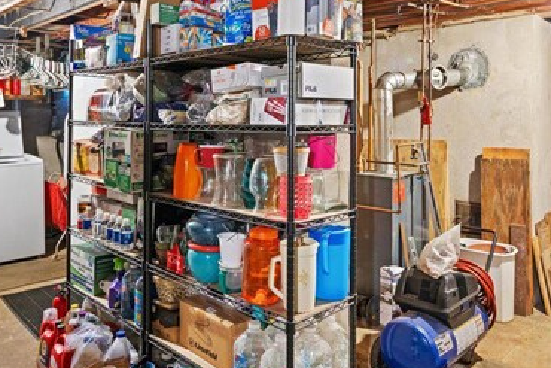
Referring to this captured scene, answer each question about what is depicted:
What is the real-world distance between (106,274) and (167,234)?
76 centimetres

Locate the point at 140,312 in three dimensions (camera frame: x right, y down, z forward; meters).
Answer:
(-0.69, 0.65, 2.50)

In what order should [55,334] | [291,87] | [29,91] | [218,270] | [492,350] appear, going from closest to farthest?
1. [291,87]
2. [218,270]
3. [55,334]
4. [492,350]
5. [29,91]

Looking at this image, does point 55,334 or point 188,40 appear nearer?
point 188,40

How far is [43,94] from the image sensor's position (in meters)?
5.43

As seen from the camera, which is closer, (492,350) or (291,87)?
(291,87)

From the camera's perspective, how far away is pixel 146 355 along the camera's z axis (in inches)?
96.4

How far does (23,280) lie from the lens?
4.40 m

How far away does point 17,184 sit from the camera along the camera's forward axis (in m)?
4.84

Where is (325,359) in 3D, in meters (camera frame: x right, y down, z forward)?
(0.20, 0.70, 2.00)

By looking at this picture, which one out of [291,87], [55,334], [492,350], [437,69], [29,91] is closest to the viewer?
[291,87]

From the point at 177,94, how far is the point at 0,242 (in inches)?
130

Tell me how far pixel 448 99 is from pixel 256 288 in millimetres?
3128

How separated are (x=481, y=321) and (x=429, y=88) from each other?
2.10 meters

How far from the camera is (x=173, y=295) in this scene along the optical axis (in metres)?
2.39

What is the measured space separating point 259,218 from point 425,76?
115 inches

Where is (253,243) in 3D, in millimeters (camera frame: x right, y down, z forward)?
(-87, 235, 1962)

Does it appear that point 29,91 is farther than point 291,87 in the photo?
Yes

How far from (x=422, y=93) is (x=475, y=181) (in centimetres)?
89

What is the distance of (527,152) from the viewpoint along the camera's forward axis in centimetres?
401

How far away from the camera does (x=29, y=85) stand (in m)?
5.14

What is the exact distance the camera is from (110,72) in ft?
9.23

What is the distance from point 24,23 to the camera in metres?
4.51
